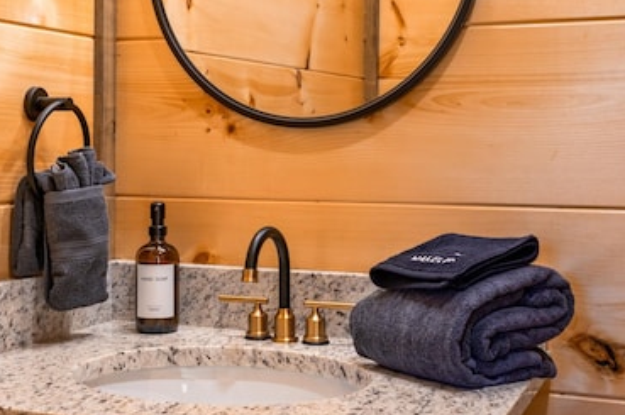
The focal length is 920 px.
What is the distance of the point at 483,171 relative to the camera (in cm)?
143

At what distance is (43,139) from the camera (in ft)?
4.93

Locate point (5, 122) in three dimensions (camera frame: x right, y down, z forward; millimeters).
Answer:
(-476, -131, 1415)

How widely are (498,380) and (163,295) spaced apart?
583 mm

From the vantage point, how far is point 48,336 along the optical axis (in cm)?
147

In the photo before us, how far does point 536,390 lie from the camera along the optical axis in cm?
128

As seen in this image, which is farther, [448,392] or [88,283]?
[88,283]

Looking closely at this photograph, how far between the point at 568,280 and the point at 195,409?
1.98 feet

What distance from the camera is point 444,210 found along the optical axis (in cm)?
145

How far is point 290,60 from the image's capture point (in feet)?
5.01

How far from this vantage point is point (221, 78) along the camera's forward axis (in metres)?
1.58

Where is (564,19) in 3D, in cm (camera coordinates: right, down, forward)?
(38, -28, 137)

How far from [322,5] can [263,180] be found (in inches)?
12.2

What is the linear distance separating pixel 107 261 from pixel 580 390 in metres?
0.75

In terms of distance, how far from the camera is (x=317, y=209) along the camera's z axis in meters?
1.54

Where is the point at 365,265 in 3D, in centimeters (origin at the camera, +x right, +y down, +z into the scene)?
(9, 9, 151)

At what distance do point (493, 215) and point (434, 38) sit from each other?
0.29 meters

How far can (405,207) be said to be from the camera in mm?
1481

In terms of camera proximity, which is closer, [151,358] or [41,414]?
[41,414]

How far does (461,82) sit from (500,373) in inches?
18.4
